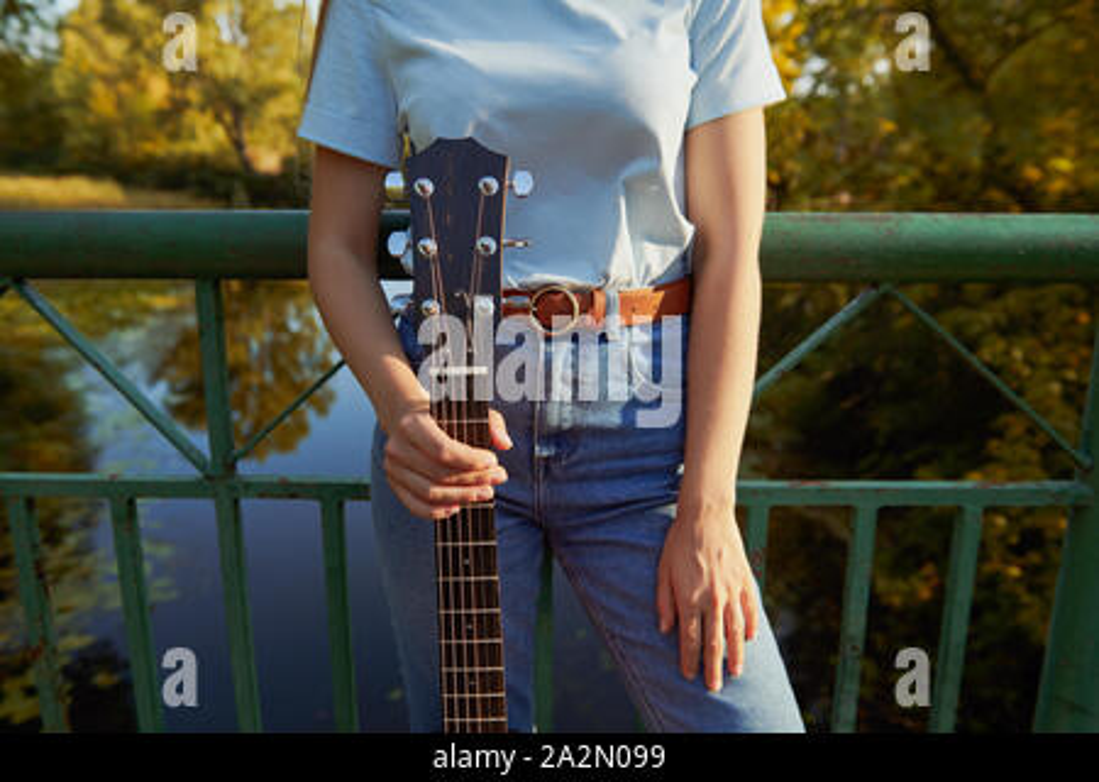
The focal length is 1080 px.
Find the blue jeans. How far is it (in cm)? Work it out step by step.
Position in the image: (587, 531)
Edge pixels: (504, 350), (660, 727)
Span in pixels = sqrt((660 - 504)**2 + (727 - 350)**2) = 408 px
True span ~ 32.2 cm
Distance from the camera = focal length * true span / span in pixels = 1080 * 32.2 / 408 = 85.2 cm
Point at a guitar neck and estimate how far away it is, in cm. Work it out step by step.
Position in the image: (470, 597)
Edge pixels: (462, 401), (475, 731)
Span in pixels = sqrt((475 - 462)**2 + (731 - 401)**2) = 330 px
True span ~ 26.4 cm
Distance from the camera = focal length * true span / span in pixels = 1080 * 26.4 / 330 = 86.4 cm
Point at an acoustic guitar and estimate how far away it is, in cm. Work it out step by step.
Position in the image: (460, 397)
Edge pixels: (450, 142), (475, 729)
Span in pixels = sqrt((475 - 450)**2 + (729 - 142)**2) = 588 px
True span ~ 44.3 cm
Distance from the camera = focal length * true span / span in pixels = 1080 * 44.3 / 588 = 81.4 cm
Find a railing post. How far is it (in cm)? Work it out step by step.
Position in the image: (225, 499)
Edge pixels: (206, 279), (250, 729)
Span in pixels = sqrt((250 - 206)**2 + (729 - 279)**2) = 452 px
True span ~ 45.3 cm
Distance from the camera = focal length * true span / span in pixels = 1080 * 45.3 / 452 = 108.2 cm
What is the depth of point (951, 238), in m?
1.01
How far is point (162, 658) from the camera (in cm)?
119.8
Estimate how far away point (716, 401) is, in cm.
82.9
